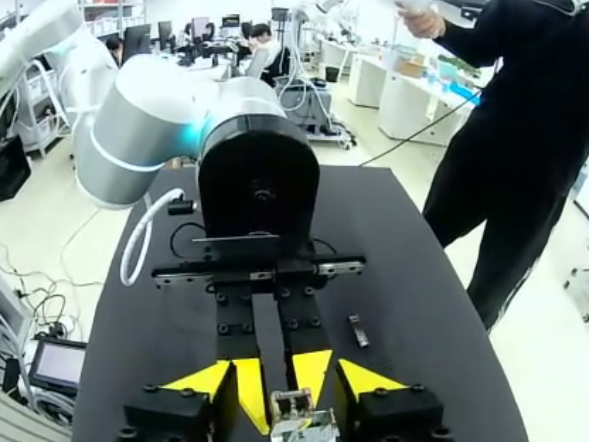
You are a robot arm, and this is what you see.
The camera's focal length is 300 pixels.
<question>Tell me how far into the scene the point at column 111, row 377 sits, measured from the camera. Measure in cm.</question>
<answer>It's about 32.9 cm away.</answer>
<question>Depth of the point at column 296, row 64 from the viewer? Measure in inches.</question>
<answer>94.5 in or so.</answer>
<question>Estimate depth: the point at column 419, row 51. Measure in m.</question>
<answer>The point at column 419, row 51 sits about 2.997 m away.</answer>
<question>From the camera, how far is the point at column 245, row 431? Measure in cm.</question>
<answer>Its depth is about 30.1 cm.</answer>
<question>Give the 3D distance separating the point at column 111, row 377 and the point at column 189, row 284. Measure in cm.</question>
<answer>Roughly 20.7 cm in a straight line.</answer>
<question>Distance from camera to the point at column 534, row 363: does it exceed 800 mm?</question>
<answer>yes</answer>
